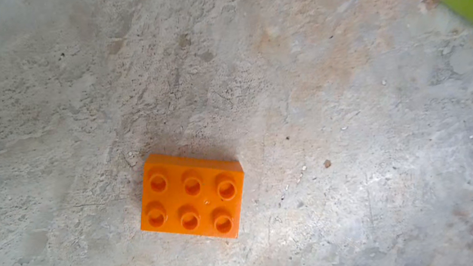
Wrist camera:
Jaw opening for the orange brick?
5 centimetres.
